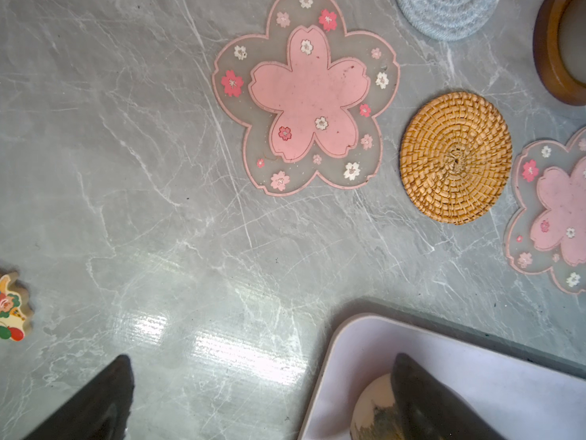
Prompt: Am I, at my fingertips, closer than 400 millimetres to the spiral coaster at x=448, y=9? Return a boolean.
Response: True

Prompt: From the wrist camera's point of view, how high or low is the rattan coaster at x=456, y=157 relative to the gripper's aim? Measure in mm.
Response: 27 millimetres up

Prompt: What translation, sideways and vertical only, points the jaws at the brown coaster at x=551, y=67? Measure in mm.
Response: 255 millimetres right; 94 millimetres up

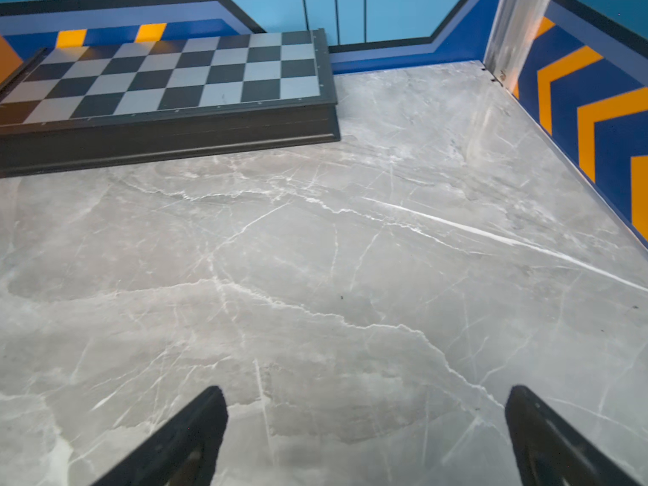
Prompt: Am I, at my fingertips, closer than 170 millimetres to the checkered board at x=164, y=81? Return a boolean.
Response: False

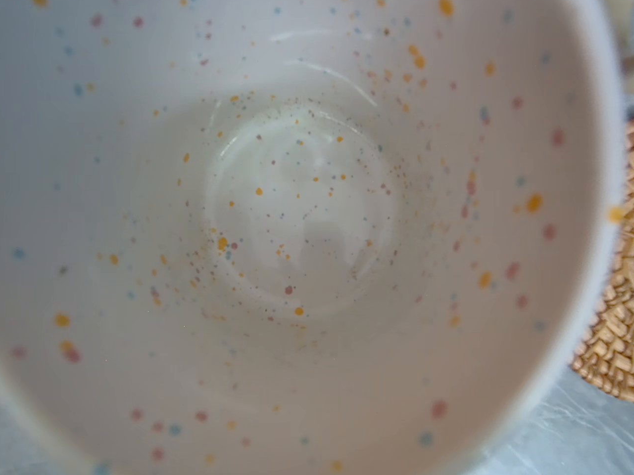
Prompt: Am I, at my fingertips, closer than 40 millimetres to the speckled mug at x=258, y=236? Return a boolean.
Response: False

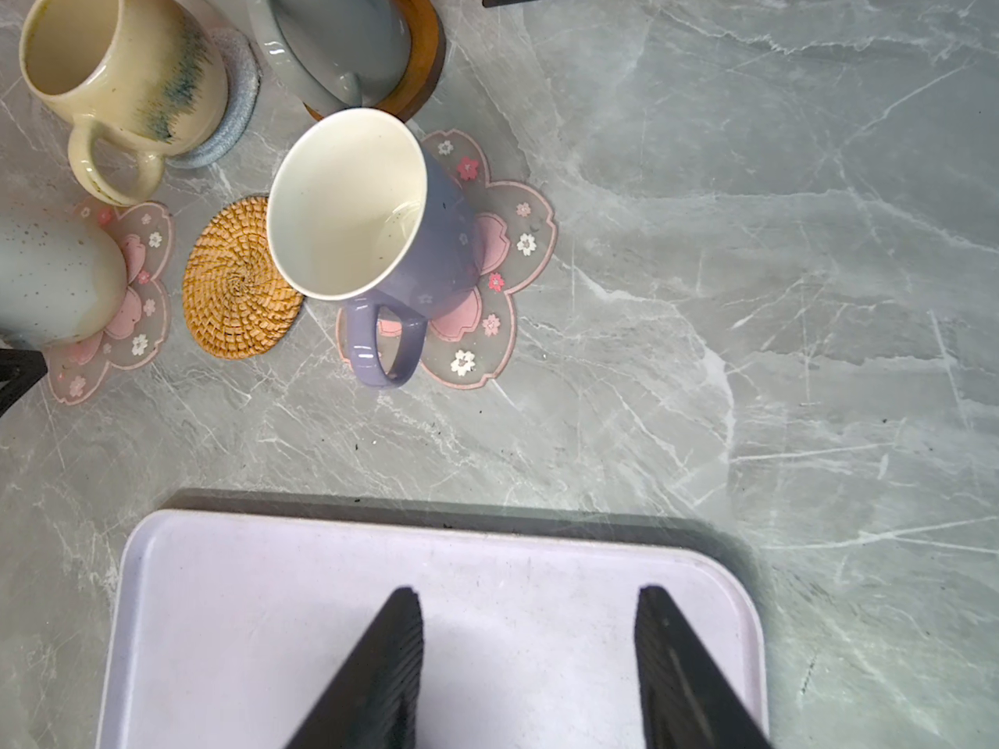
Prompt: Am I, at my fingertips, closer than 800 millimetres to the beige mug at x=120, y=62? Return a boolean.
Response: True

